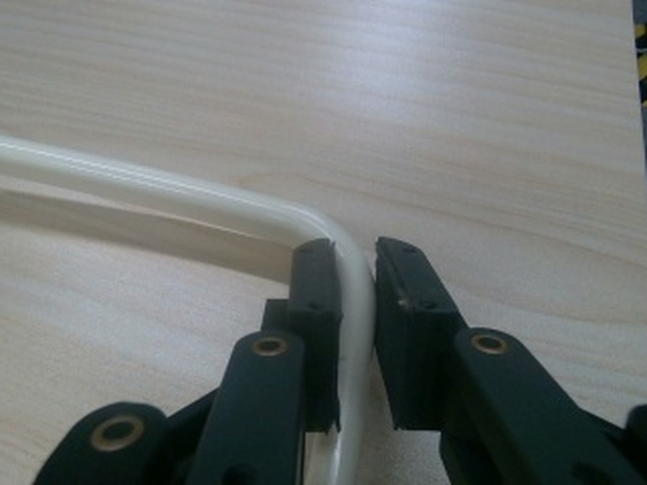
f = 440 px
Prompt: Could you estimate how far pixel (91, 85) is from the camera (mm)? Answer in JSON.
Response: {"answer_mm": 171}

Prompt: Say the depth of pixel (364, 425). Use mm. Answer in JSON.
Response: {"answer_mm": 91}

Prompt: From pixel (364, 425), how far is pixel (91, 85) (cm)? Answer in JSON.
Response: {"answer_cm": 16.2}

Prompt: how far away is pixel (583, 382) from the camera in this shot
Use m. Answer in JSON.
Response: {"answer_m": 0.118}

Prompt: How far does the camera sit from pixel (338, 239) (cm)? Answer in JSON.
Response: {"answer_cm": 10.9}

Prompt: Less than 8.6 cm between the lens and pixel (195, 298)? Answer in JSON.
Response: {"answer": false}

